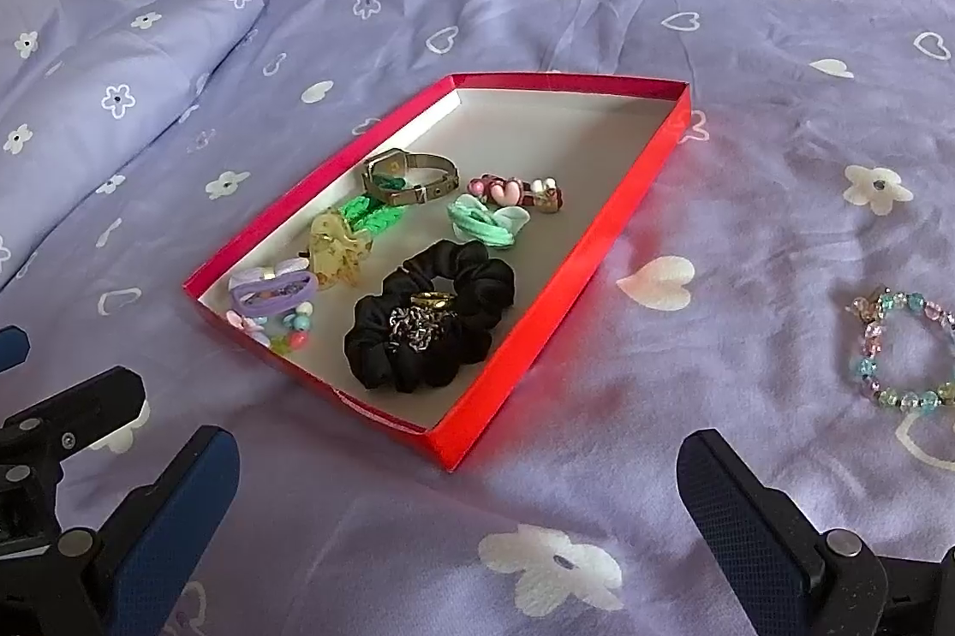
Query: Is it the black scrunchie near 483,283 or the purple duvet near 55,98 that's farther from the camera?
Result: The purple duvet, I'd say.
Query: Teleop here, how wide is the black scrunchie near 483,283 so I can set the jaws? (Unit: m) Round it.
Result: Somewhere near 0.08 metres.
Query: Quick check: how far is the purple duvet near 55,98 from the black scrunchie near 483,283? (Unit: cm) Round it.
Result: Close to 61 centimetres.
